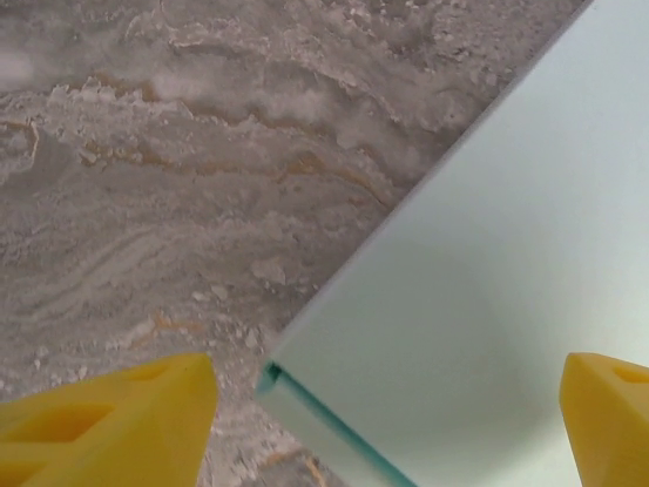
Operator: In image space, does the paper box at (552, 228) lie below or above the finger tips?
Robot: above
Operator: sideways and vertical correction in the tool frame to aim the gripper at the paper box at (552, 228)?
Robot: right: 3.8 centimeters, then up: 2.1 centimeters
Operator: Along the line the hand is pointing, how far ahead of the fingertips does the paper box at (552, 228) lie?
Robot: ~2.6 centimeters
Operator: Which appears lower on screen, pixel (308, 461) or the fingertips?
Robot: pixel (308, 461)
